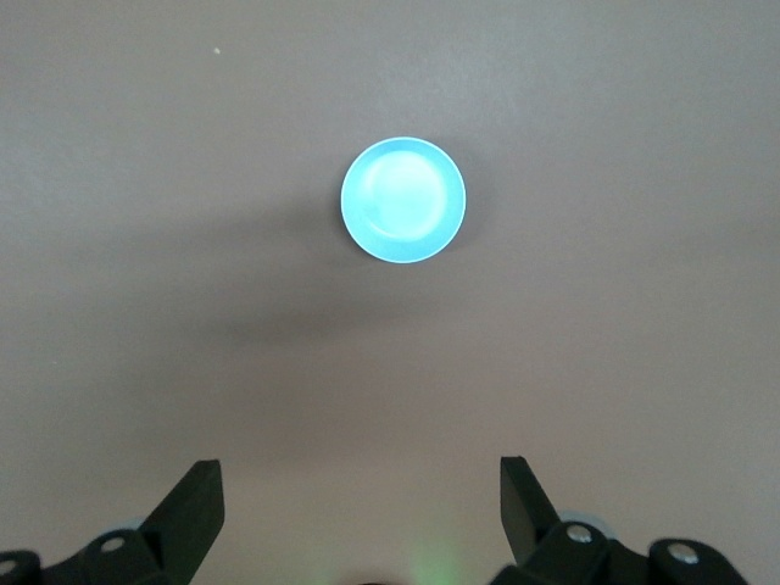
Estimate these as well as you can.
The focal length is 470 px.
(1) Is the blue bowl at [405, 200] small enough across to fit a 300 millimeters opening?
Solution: Yes
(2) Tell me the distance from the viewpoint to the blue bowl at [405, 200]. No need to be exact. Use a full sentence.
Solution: Along the camera's viewing axis, the blue bowl at [405, 200] is 487 millimeters out.
